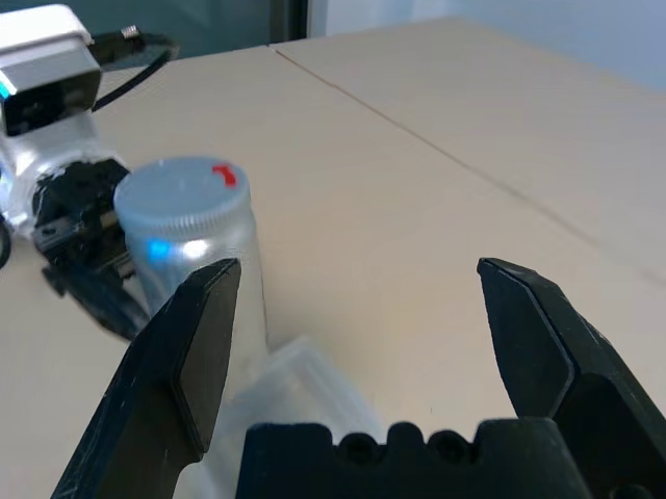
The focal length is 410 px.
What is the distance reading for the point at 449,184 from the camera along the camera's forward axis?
0.546m

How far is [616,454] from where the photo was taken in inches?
2.85

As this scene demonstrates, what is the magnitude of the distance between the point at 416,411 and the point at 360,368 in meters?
0.054

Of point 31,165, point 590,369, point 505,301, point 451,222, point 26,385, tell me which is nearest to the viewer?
point 590,369

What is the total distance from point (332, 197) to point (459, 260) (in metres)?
0.173

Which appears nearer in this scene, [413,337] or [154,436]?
[154,436]

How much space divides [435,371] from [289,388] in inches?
4.74

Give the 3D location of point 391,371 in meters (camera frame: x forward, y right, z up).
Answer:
(0.336, 0.053, -0.100)

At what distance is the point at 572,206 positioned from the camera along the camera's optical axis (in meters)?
0.525

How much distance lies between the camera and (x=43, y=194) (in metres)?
0.209

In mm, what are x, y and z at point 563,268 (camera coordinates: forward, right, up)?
(439, 254, -21)

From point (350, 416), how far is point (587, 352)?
0.249 metres

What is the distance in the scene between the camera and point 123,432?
6.9 centimetres

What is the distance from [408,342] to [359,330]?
0.044 metres

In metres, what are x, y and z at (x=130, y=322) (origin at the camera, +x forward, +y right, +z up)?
(0.191, -0.092, -0.034)

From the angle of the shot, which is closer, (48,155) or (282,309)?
(48,155)

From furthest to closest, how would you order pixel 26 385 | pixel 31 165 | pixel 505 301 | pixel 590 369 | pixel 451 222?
1. pixel 451 222
2. pixel 26 385
3. pixel 31 165
4. pixel 505 301
5. pixel 590 369

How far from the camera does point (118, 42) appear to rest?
20.8 centimetres

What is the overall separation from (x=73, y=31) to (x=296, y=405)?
267 mm

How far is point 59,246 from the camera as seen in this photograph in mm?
207

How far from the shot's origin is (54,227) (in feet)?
0.685

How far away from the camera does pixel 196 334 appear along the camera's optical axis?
9.1 cm

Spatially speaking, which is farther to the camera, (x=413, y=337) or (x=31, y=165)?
(x=413, y=337)
